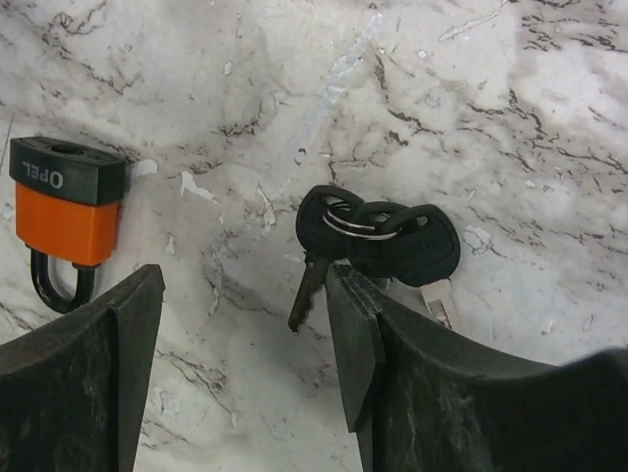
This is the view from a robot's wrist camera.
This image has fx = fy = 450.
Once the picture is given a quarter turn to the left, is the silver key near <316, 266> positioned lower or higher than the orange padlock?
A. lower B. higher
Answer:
B
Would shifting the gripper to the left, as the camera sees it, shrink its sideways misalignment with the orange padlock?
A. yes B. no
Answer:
A
